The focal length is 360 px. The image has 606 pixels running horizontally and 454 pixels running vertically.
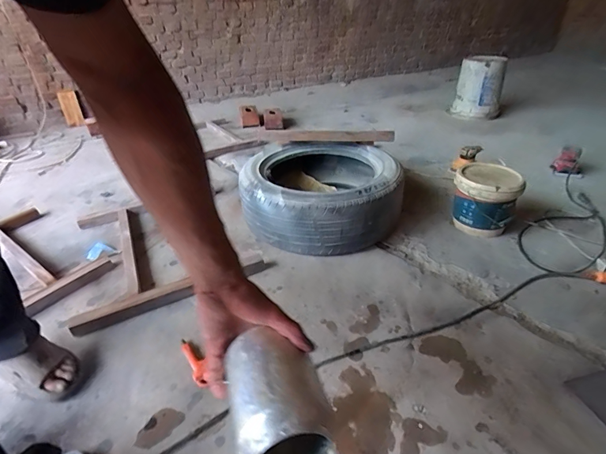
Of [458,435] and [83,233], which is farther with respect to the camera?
[83,233]

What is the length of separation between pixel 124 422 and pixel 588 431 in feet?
3.061

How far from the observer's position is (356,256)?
120.0 centimetres

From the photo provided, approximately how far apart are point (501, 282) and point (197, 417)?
90.3cm

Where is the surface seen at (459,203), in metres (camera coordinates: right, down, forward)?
(0.559, -0.085, 1.272)

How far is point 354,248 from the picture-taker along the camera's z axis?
1.182m

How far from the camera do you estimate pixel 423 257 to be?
1.179m

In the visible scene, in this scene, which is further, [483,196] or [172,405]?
[483,196]

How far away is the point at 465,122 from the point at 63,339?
2.620 meters

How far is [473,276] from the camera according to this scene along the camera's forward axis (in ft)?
3.584

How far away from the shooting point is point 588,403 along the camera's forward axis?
2.433ft

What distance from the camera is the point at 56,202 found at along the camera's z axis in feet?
5.289

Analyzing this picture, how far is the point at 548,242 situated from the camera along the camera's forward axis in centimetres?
126.7

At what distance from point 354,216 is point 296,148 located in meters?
0.514

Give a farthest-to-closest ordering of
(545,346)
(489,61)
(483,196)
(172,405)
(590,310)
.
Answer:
(489,61)
(483,196)
(590,310)
(545,346)
(172,405)

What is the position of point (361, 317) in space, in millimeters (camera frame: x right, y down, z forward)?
(158, 242, 957)

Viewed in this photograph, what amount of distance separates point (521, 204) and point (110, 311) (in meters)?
1.488

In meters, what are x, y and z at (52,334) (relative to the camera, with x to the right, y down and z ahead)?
(-0.678, 0.291, 0.969)

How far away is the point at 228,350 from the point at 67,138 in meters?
2.614

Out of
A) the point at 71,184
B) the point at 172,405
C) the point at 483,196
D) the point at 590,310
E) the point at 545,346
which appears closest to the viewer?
the point at 172,405

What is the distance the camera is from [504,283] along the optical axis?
41.74 inches

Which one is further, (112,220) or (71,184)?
(71,184)

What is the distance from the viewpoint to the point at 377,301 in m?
1.011
